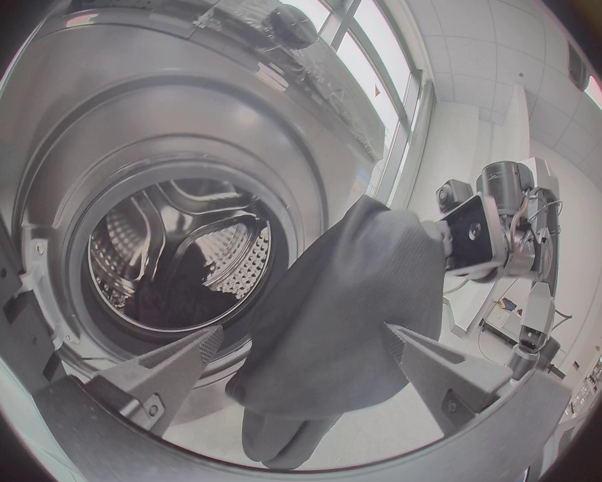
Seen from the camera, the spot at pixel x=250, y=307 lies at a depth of 333mm.
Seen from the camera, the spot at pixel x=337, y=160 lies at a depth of 248mm.
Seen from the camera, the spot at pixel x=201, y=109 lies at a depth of 111mm.
